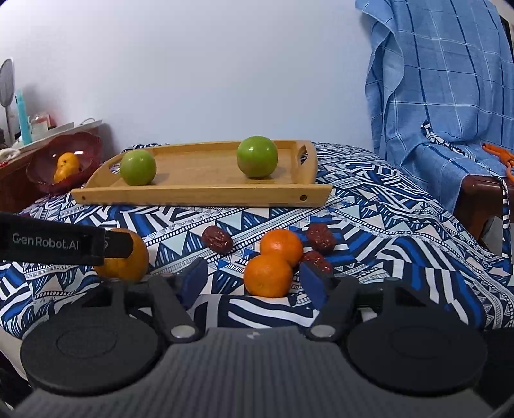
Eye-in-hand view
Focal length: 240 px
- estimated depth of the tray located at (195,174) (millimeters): 367
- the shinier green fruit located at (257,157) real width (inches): 2.2
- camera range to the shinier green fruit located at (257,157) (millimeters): 309
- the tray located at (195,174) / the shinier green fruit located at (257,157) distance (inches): 4.5
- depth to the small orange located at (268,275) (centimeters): 15.7
